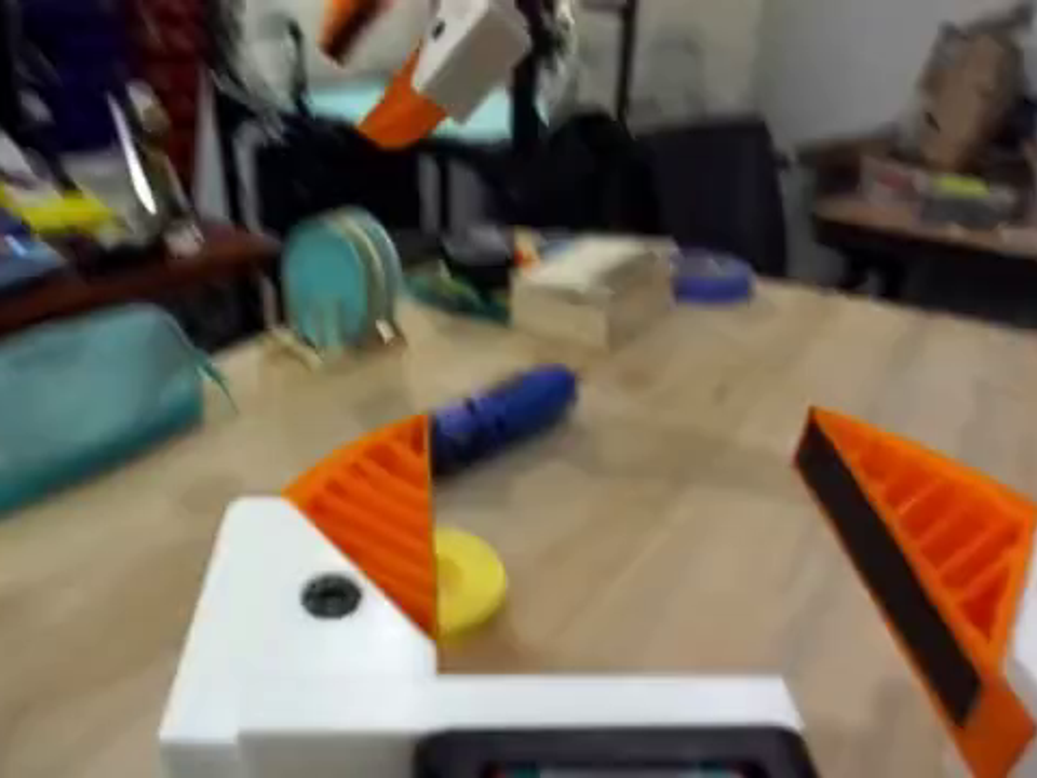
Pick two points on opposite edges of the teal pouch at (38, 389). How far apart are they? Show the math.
Actual size: about 11.2 cm
Edge pixels: (15, 335), (77, 480)
Apparent size = sqrt((77 - 15)^2 + (480 - 335)^2) = 158 px
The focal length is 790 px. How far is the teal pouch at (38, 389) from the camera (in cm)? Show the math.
Depth = focal length * actual size / apparent size = 790 * 11.2 / 158 = 56.0 cm
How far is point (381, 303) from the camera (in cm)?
76.1
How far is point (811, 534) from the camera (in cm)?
53.0
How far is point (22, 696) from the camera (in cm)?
40.0
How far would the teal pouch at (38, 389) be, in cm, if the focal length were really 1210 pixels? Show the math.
Depth = focal length * actual size / apparent size = 1210 * 11.2 / 158 = 85.8 cm
